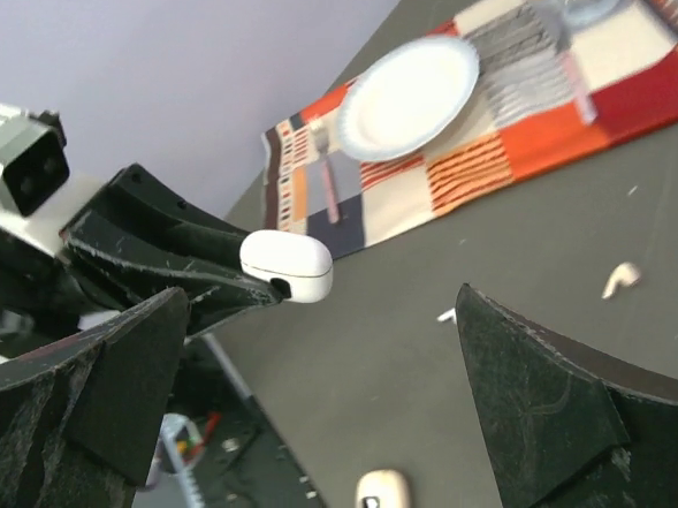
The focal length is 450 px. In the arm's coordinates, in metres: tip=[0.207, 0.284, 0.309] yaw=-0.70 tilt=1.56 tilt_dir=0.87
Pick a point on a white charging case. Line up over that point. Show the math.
White charging case: at (294, 259)
Going straight down, the gripper lands at: (529, 467)
Error right in the image ≈ -0.051 m
Error up in the image ≈ 0.065 m
Image right, in the arm's axes = (cos(yaw), sin(yaw)) = (cos(-0.70), sin(-0.70)) = (0.765, -0.644)
Image up, in the arm's axes = (-sin(yaw), cos(yaw)) = (0.644, 0.765)
Move = error right × image right + error up × image up = -0.051 × (0.765, -0.644) + 0.065 × (0.644, 0.765) = (0.003, 0.083) m
New position = tip + move = (0.207, 0.284) + (0.003, 0.083) = (0.210, 0.367) m
Distance to move = √(0.003² + 0.083²) = 0.083 m
Lined up to begin with (within 0.02 m)? 0.083 ≥ 0.02, so no
